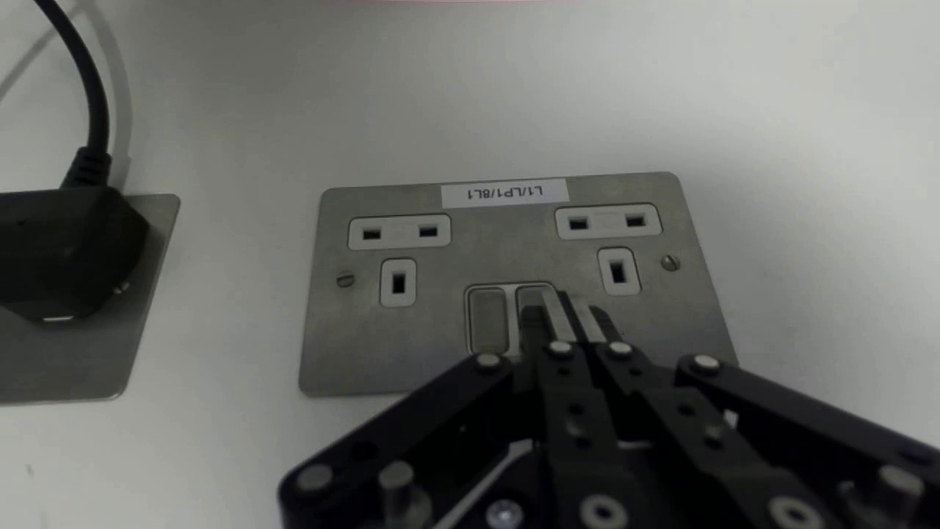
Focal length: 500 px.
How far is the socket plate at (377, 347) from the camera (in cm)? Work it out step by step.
Actual span: about 14.7 cm
Opposite edges: (309, 293), (708, 273)
Span in the image = sqrt((708 - 309)^2 + (293 - 273)^2) = 400 px
Depth = focal length * actual span / span in the image = 500 * 14.7 / 400 = 18.4 cm
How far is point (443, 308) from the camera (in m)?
0.181
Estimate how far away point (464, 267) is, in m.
0.189
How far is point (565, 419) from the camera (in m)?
0.093
